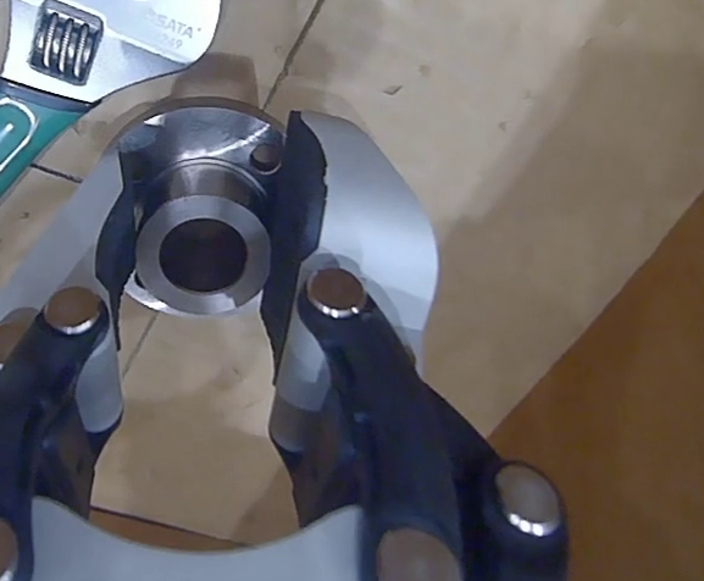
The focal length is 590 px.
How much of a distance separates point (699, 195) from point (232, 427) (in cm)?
14.5

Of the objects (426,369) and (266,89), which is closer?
(266,89)

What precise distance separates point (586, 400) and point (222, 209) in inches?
4.81

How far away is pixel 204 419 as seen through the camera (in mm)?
182

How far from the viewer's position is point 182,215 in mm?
112

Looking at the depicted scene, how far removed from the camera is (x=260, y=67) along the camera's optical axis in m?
0.121

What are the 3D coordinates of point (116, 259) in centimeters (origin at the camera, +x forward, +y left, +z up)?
(10.0, 4.2, 0.4)

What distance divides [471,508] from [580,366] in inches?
4.72

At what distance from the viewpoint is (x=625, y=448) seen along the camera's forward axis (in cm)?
17.3

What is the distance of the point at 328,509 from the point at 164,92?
0.291ft

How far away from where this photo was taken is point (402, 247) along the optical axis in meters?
0.105

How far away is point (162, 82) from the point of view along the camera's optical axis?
0.389ft

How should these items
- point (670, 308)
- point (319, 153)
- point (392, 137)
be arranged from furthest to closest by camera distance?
1. point (670, 308)
2. point (392, 137)
3. point (319, 153)

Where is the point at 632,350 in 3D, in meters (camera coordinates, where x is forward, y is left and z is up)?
(0.177, -0.072, -0.015)

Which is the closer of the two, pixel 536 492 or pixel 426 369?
pixel 536 492

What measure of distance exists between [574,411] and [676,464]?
31 mm

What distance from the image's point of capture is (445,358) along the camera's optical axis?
18.6cm

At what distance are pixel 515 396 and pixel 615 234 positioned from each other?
0.059 m

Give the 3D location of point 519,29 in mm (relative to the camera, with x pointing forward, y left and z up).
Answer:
(130, -37, 57)

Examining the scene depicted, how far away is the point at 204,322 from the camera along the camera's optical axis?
0.529ft

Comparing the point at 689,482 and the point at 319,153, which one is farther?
the point at 689,482

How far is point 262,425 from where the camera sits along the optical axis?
0.618ft

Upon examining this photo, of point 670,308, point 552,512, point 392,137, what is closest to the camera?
point 552,512
